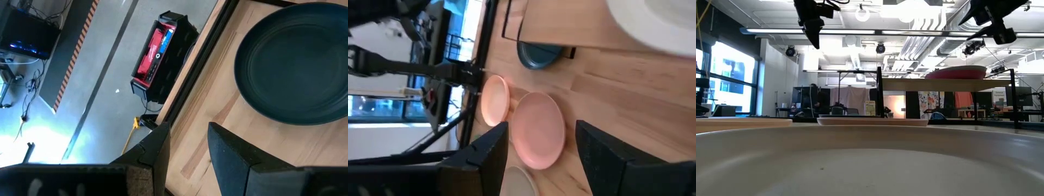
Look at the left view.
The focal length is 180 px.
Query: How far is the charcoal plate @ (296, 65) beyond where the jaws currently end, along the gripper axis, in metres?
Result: 0.207 m
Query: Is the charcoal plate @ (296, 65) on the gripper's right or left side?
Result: Right
